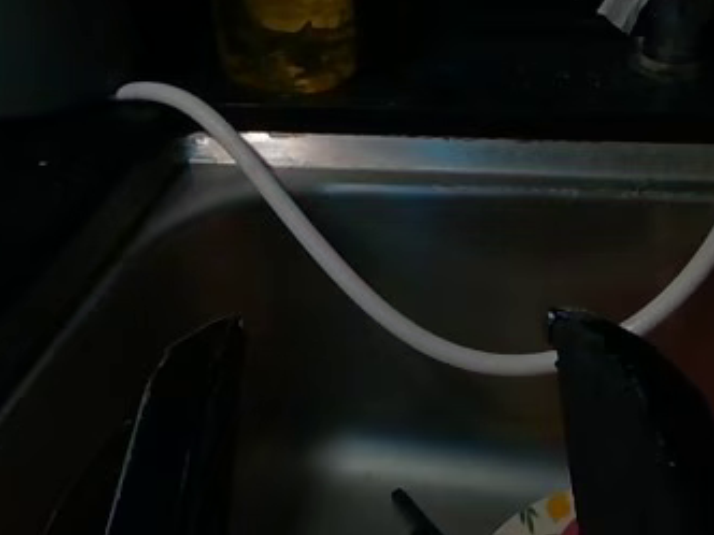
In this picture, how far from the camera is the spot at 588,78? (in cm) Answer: Close to 45.1 cm.
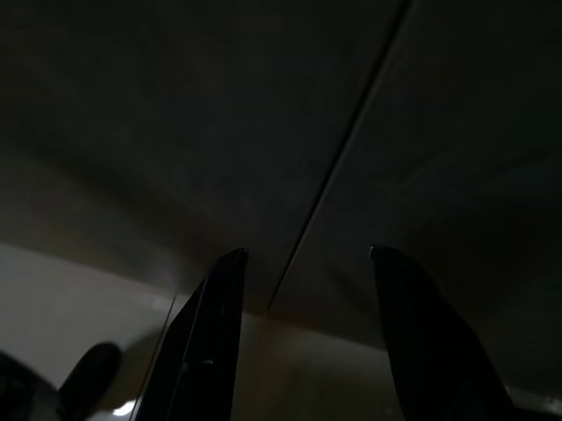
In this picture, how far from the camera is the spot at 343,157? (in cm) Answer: Close to 12.9 cm.
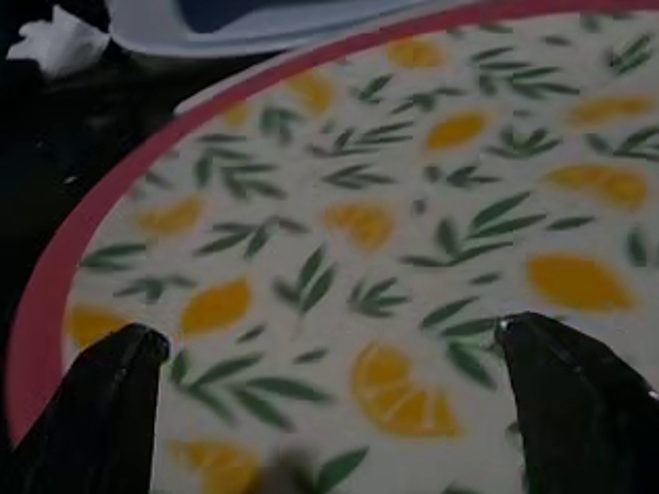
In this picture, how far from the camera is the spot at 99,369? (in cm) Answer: Close to 9.1 cm.
